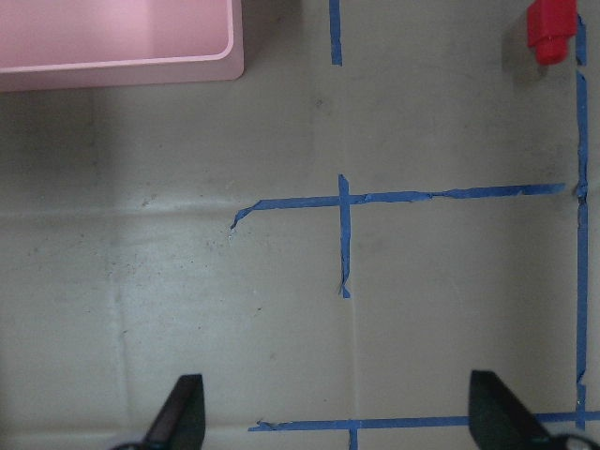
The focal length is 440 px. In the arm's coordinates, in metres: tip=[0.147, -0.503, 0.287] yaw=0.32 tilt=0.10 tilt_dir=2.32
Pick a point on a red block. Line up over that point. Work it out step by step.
Red block: pixel (550, 18)
Where the gripper would land: (326, 274)
Gap right in the picture ≈ 0.208 m
Gap up in the picture ≈ 0.237 m
Picture right, in the arm's axes = (cos(yaw), sin(yaw)) = (cos(0.32), sin(0.32)) = (0.949, 0.315)
Picture up, in the arm's axes = (-sin(yaw), cos(yaw)) = (-0.315, 0.949)
Move = gap right · picture right + gap up · picture up = 0.208 · (0.949, 0.315) + 0.237 · (-0.315, 0.949) = (0.123, 0.290) m
Goal = tip + move = (0.147, -0.503) + (0.123, 0.290) = (0.270, -0.213) m
Distance to move = √(0.123² + 0.290²) = 0.315 m
Lined up before moving (within 0.02 m)? 0.315 ≥ 0.02, so no
